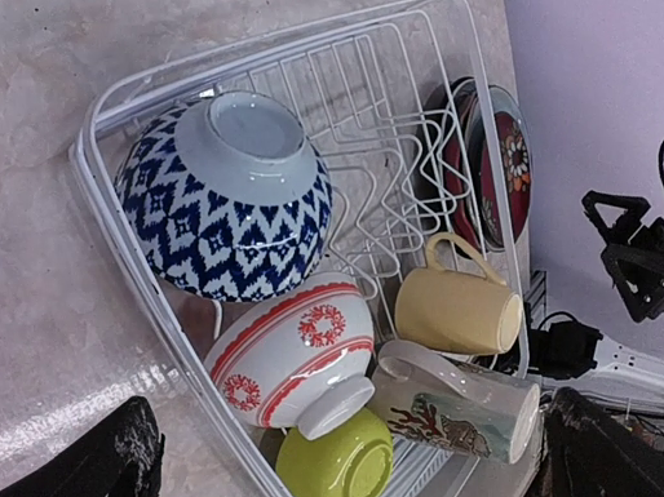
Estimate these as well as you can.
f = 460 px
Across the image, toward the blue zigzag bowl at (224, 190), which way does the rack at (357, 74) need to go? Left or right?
left

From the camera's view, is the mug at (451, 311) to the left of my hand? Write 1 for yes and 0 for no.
0

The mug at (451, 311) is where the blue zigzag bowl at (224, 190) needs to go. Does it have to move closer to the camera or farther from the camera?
farther

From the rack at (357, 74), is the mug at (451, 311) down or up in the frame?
down

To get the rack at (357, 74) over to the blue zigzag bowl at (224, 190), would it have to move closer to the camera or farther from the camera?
closer

